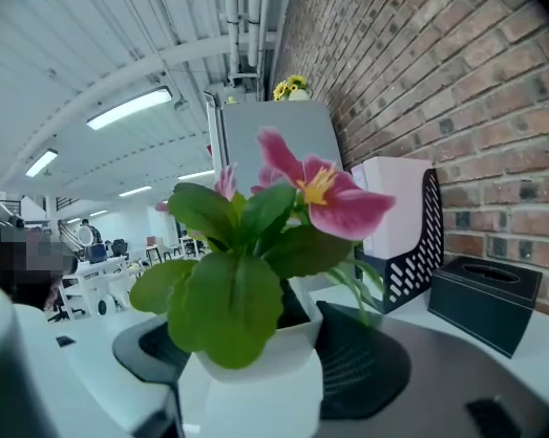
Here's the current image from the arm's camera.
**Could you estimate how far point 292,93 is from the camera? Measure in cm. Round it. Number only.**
67

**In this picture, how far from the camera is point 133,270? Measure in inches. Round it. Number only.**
88

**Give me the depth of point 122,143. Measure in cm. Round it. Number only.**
217

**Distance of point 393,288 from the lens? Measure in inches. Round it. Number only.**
11

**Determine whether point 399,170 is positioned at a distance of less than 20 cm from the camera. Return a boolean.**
false

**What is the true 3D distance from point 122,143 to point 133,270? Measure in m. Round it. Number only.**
2.57

